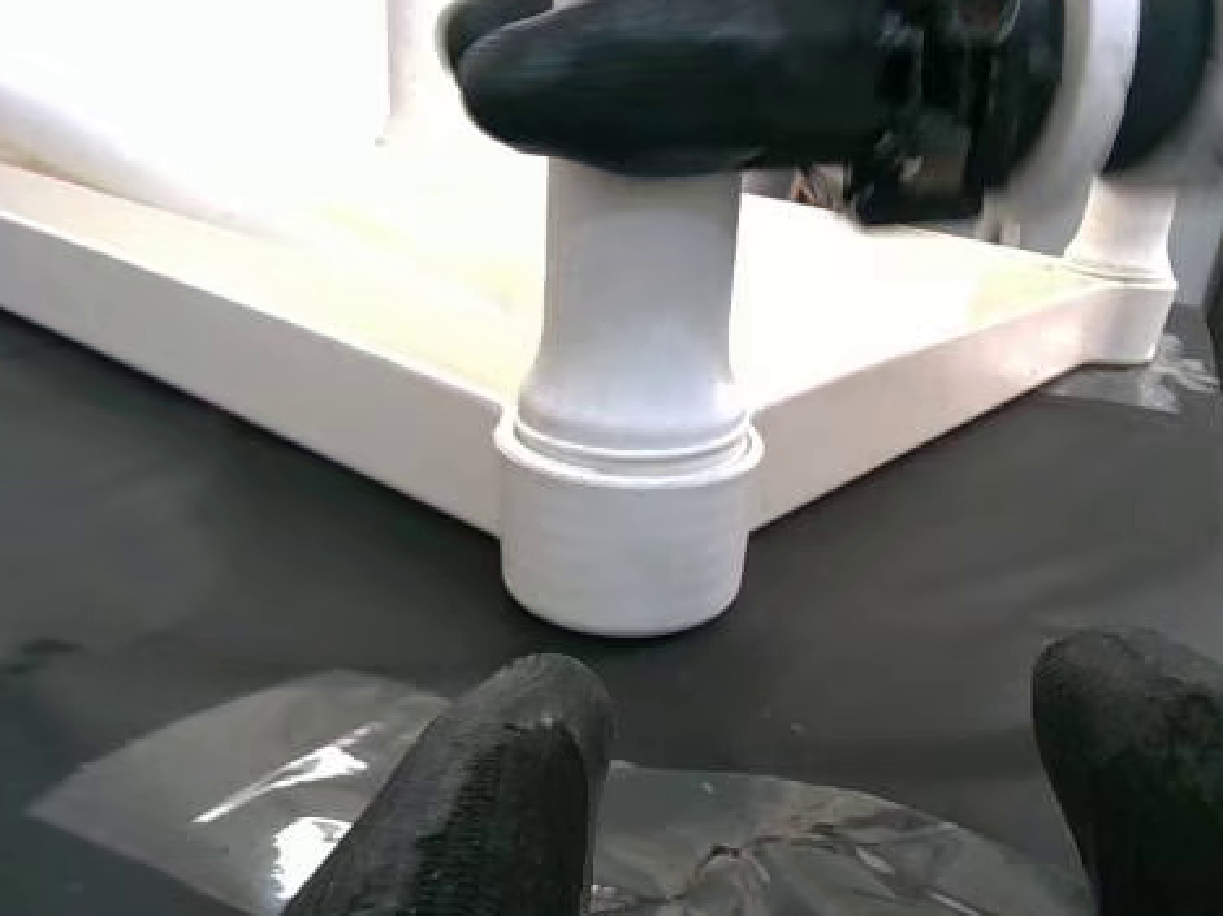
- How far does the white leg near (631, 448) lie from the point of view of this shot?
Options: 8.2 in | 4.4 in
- 8.2 in
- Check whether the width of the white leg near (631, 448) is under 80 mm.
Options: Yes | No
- Yes
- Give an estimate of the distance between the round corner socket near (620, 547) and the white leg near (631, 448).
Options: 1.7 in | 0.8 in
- 0.8 in
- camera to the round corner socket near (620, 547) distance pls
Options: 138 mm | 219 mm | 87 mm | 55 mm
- 219 mm
